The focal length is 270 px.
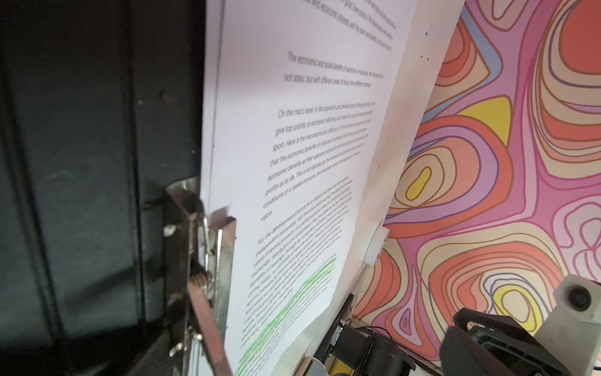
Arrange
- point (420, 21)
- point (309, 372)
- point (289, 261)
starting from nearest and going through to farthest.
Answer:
point (289, 261) → point (420, 21) → point (309, 372)

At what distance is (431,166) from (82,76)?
72.7cm

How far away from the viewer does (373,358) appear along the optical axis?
48.6 cm

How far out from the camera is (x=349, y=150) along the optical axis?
209mm

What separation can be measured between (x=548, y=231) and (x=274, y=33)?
75.5cm

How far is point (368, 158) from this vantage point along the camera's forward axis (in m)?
0.28

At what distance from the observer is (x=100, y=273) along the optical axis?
0.07 meters

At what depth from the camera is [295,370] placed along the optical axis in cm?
37.0

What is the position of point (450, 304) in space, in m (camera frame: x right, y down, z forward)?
(0.408, 0.297, 0.736)

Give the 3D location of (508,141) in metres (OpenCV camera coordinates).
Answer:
(0.449, -0.094, 0.589)

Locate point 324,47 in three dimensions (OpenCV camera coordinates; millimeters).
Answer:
(11, -56, 118)

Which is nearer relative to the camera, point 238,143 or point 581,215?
point 238,143

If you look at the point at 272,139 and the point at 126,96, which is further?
the point at 272,139

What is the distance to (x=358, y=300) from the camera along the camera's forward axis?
886mm

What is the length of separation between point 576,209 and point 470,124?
0.856 ft

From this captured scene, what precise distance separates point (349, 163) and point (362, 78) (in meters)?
0.07

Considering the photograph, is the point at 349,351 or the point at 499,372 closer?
the point at 499,372

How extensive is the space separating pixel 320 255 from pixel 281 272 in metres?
0.08

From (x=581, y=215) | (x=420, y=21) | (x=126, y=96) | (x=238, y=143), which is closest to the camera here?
(x=126, y=96)

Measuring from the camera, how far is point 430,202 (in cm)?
69.8

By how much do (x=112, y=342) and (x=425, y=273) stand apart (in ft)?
2.64

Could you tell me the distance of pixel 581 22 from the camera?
49.8 cm

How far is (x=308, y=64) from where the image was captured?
11.1 cm
